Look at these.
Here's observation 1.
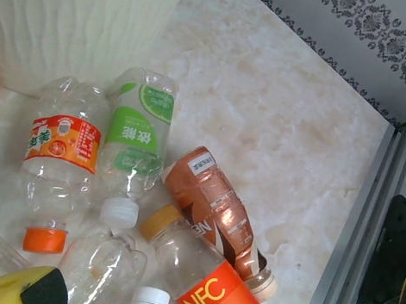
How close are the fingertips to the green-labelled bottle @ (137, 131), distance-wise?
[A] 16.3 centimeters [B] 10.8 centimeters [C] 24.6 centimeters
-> [C] 24.6 centimeters
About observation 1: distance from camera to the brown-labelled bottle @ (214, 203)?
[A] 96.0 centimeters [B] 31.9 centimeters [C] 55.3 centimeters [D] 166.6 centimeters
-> [B] 31.9 centimeters
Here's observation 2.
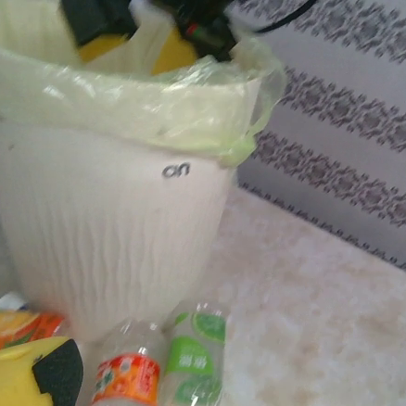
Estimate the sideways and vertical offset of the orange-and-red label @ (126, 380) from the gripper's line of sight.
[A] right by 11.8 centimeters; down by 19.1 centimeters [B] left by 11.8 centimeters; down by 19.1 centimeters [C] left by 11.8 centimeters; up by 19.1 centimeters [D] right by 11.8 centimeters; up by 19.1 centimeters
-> [B] left by 11.8 centimeters; down by 19.1 centimeters
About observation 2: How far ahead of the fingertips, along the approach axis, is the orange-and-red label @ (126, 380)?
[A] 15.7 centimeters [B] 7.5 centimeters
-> [A] 15.7 centimeters
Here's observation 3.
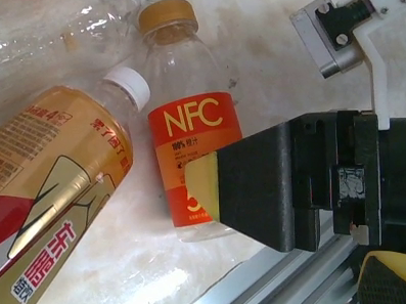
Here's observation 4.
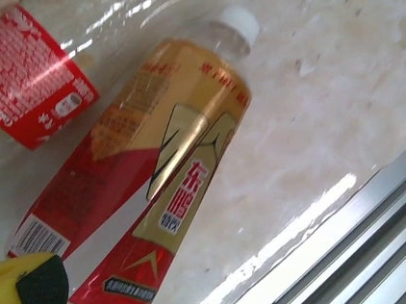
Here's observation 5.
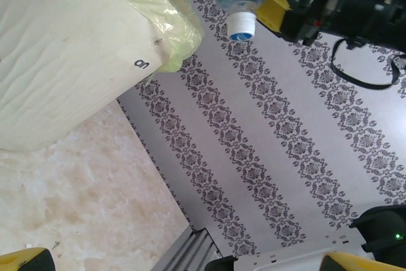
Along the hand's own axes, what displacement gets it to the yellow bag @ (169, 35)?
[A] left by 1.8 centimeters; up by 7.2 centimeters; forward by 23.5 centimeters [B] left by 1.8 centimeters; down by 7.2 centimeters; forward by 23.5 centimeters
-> [A] left by 1.8 centimeters; up by 7.2 centimeters; forward by 23.5 centimeters
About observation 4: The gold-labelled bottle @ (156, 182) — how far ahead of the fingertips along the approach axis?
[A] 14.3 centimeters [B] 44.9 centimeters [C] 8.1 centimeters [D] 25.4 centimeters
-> [C] 8.1 centimeters
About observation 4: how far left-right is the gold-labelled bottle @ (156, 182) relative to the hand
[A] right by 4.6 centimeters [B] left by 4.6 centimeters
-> [B] left by 4.6 centimeters
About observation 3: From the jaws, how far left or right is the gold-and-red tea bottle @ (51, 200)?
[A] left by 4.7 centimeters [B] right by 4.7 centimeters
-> [A] left by 4.7 centimeters
